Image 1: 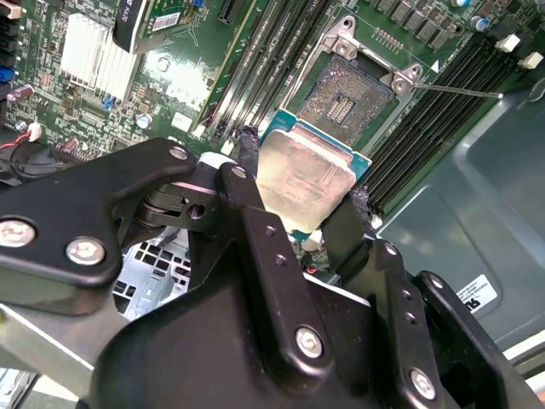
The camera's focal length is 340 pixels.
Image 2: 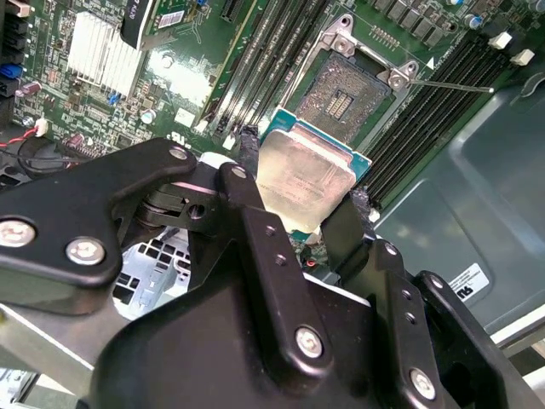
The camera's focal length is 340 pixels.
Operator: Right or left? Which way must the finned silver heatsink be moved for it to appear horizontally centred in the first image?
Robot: right
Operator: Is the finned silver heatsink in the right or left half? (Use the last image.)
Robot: left
